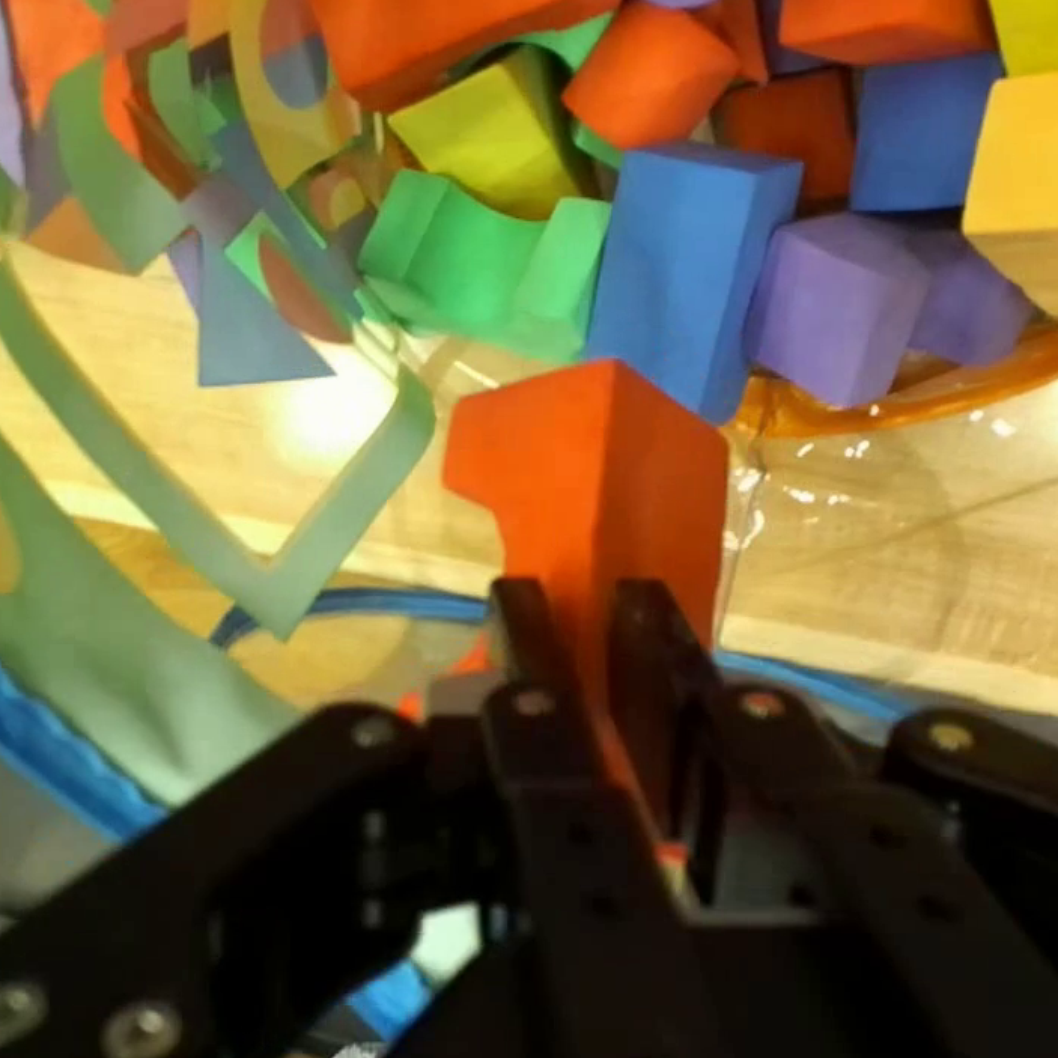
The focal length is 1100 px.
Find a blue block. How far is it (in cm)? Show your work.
Pixel: (924, 97)
Edge pixels: (858, 126), (978, 136)
Span in the image = sqrt((978 - 858)^2 + (136 - 126)^2) = 120 px
Physical span: about 2.9 cm
Depth = focal length * physical span / span in the image = 1100 * 2.9 / 120 = 26.6 cm
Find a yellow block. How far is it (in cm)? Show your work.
Pixel: (477, 131)
Edge pixels: (461, 79), (533, 218)
Span in the image = sqrt((533 - 461)^2 + (218 - 79)^2) = 157 px
Physical span: about 4.9 cm
Depth = focal length * physical span / span in the image = 1100 * 4.9 / 157 = 34.3 cm
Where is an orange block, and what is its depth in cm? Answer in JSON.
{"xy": [658, 71], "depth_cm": 28.9}
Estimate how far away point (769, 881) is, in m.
0.106
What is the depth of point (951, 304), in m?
0.306
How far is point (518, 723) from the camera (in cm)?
12.3
